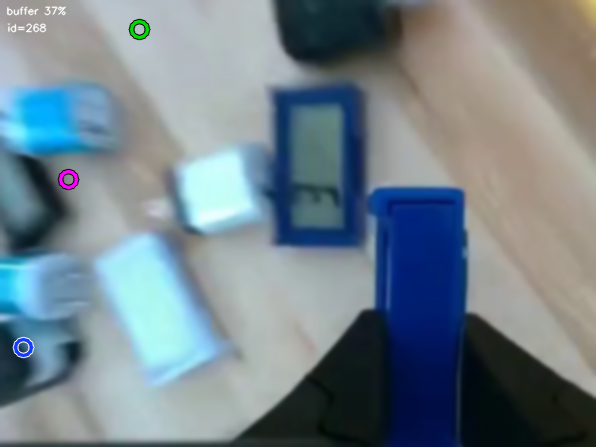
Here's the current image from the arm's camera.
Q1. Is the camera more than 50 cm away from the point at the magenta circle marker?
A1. nope

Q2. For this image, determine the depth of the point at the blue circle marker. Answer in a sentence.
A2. The depth of the point at the blue circle marker is 25.6 cm.

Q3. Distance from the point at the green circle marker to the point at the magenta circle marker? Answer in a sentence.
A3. A string stretched from the point at the magenta circle marker to the point at the green circle marker would measure 8.0 cm.

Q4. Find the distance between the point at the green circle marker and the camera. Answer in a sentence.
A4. Looking through the camera, the point at the green circle marker is about 25.7 cm away.

